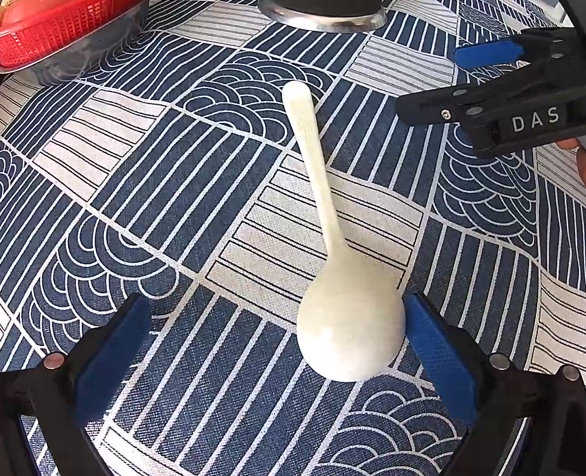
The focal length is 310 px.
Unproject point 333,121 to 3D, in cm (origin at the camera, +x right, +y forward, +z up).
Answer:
(2.2, 15.6, 6.2)

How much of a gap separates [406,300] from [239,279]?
6.6 cm

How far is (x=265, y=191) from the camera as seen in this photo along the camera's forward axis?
0.136m

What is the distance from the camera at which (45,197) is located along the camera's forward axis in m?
0.128

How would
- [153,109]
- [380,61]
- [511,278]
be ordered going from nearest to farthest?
[511,278], [153,109], [380,61]

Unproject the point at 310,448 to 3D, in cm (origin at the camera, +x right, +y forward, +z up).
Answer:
(0.8, 9.4, -7.9)

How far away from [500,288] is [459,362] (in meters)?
0.073

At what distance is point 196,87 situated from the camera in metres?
0.164

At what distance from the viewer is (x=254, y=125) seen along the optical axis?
152 millimetres

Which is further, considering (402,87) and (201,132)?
(402,87)

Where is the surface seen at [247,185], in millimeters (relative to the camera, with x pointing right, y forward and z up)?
(-21, 137, 24)

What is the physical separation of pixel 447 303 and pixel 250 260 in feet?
0.283

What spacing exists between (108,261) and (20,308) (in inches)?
2.42

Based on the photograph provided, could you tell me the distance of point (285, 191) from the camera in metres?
0.137

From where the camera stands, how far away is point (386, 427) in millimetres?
98

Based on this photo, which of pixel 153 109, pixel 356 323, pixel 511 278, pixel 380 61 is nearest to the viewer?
pixel 356 323

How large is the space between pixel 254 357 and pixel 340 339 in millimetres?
33

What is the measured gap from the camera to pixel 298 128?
14.9 cm

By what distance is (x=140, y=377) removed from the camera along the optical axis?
0.330ft

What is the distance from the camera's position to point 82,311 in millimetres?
108

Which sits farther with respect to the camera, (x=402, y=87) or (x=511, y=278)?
(x=402, y=87)

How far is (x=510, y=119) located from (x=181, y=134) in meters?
0.154

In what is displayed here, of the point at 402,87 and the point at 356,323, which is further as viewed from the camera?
the point at 402,87
